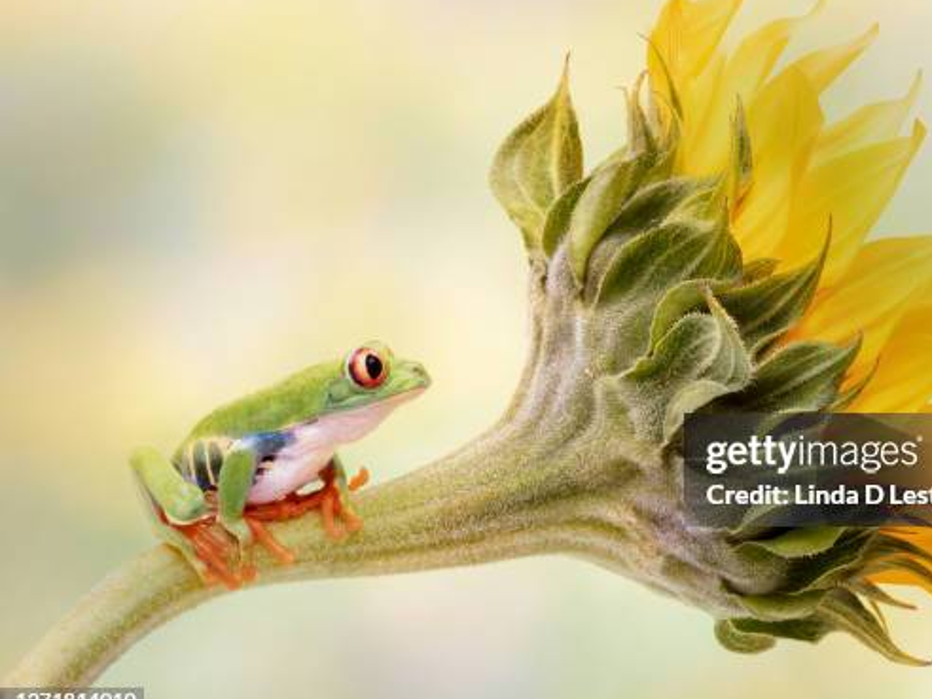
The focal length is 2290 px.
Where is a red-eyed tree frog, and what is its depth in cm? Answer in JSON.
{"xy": [269, 461], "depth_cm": 37.3}
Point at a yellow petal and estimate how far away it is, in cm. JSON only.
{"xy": [777, 160], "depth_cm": 38.3}
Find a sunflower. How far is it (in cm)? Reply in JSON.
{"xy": [859, 269], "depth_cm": 38.8}
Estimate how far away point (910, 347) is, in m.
0.383
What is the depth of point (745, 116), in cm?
38.5
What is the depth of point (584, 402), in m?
0.387
